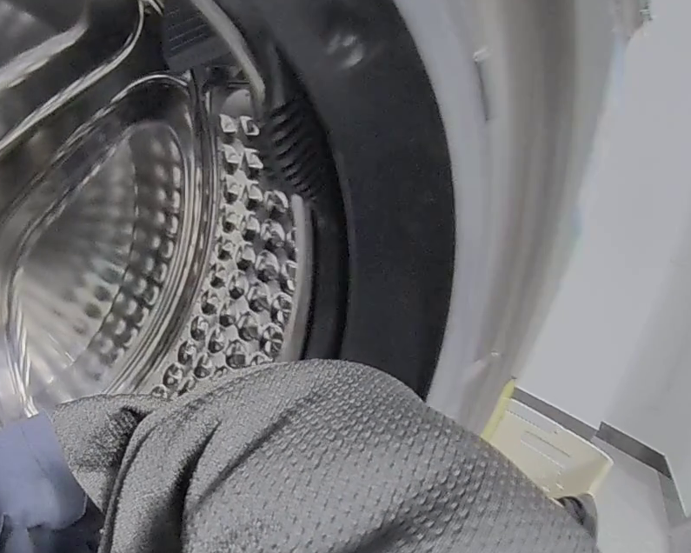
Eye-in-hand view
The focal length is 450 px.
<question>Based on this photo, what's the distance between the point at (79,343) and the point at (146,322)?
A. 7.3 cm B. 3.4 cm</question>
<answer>A</answer>
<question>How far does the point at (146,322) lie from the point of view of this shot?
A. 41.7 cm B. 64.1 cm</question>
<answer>A</answer>
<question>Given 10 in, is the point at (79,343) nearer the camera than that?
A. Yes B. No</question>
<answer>B</answer>
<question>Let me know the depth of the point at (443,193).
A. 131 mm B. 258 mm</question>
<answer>A</answer>
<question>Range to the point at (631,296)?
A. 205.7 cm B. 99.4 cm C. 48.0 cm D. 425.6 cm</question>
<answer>A</answer>
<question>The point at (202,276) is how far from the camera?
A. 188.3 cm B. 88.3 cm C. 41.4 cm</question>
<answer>C</answer>
